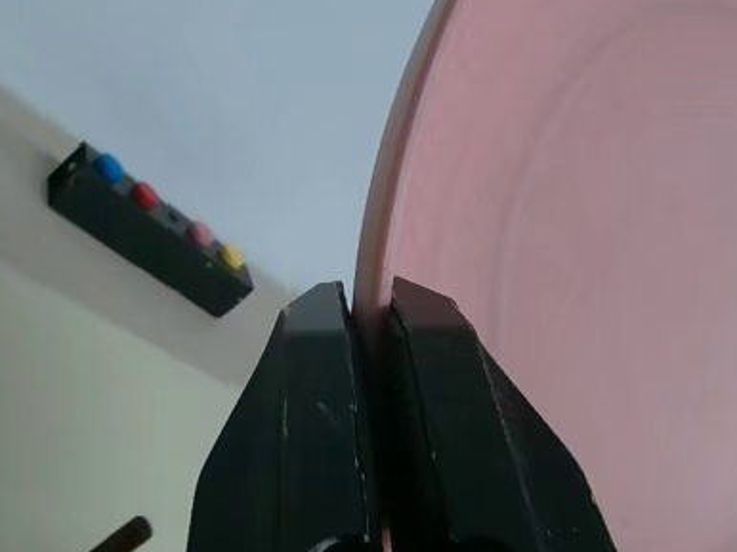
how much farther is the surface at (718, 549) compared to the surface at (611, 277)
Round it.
1 in.
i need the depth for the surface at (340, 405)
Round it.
3 in.
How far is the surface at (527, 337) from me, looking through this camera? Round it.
5 in.
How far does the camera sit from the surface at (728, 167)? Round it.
6 in.
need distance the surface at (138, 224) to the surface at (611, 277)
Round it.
17 in.
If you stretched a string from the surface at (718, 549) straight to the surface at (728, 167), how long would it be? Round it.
3 in.
